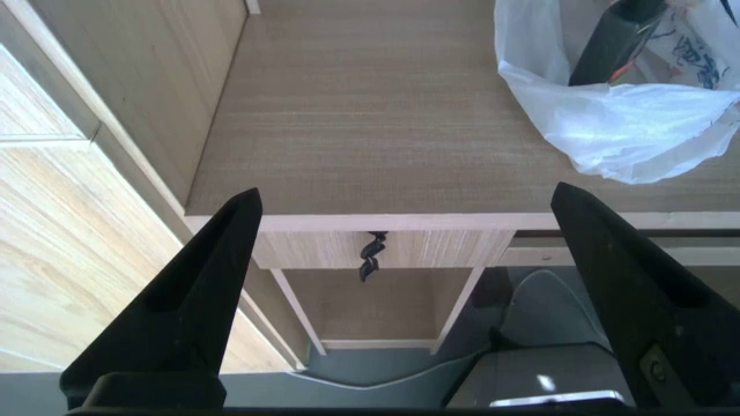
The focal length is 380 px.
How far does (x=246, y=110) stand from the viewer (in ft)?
1.27

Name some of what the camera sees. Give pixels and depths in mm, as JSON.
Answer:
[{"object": "bag", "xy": [626, 110], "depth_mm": 286}]

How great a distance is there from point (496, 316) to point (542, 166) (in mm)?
660

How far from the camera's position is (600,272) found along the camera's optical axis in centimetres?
10.0

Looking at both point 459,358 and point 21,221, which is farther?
point 459,358

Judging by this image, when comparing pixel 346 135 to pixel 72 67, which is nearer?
pixel 72 67

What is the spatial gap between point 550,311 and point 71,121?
0.97 m

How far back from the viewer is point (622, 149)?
1.004 feet

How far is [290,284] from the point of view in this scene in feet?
1.73

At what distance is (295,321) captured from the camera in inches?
28.86

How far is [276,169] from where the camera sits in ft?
1.13

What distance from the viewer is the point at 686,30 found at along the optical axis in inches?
14.23

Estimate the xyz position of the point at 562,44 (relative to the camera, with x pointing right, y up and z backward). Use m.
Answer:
(0.213, 0.188, -0.410)

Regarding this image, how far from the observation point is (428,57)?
43.2cm

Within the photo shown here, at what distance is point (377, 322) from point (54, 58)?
71.5 centimetres

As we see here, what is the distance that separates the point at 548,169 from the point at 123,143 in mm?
337

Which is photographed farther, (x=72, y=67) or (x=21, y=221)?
(x=21, y=221)

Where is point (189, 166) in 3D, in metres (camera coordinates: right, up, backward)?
(-0.153, 0.044, -0.331)
